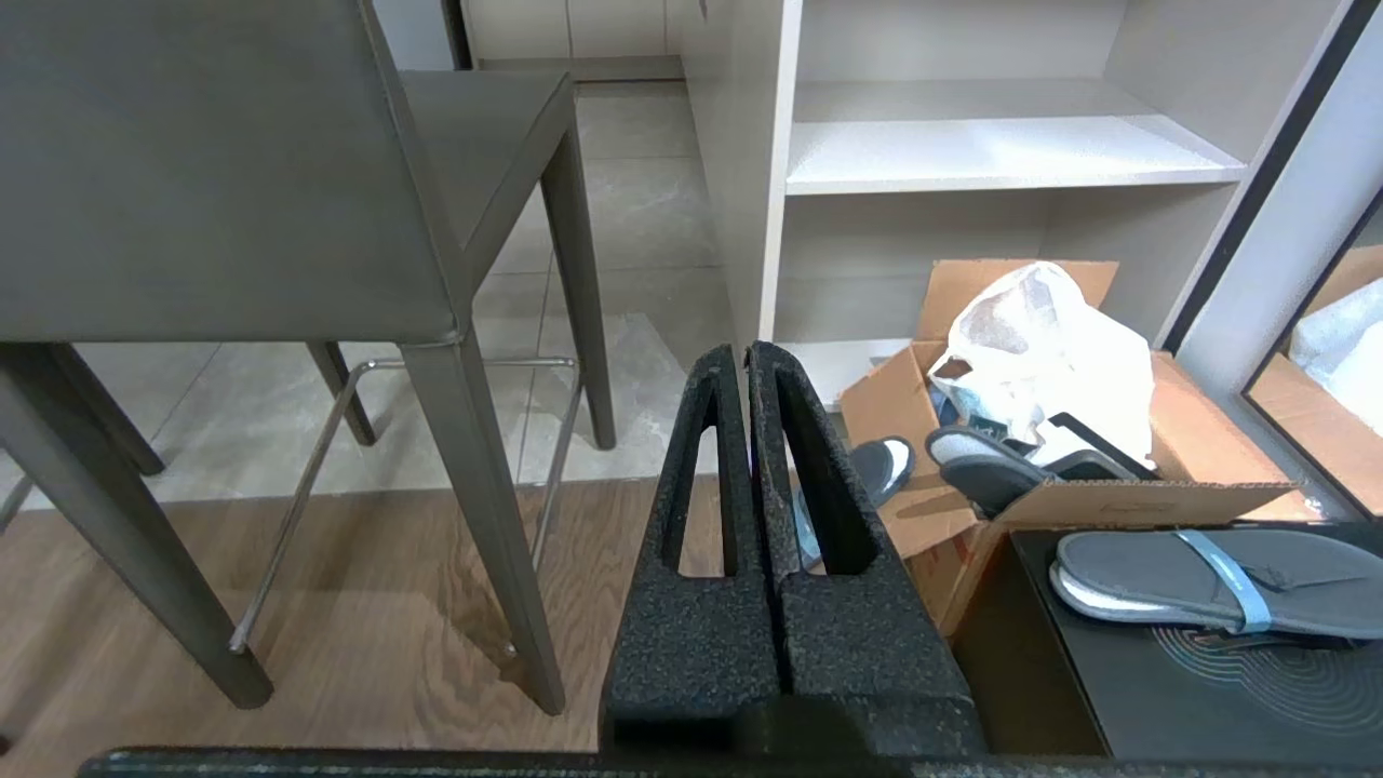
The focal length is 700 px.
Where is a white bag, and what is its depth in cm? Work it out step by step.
Pixel: (1059, 360)
Endpoints: (967, 306), (1149, 460)
Size in pixels = √((1149 - 967)² + (460 - 306)²) = 238 px
Real size ≈ 25.7 cm
Distance = focal length · real size / size in pixels = 700 · 25.7 / 238 = 75.6 cm
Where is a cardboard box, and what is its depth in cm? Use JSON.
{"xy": [1193, 439], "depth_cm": 77.7}
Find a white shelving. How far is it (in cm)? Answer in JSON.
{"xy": [1006, 133], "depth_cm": 84.4}
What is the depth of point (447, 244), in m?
0.406
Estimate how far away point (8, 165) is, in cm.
34.7
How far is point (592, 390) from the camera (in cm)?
95.5
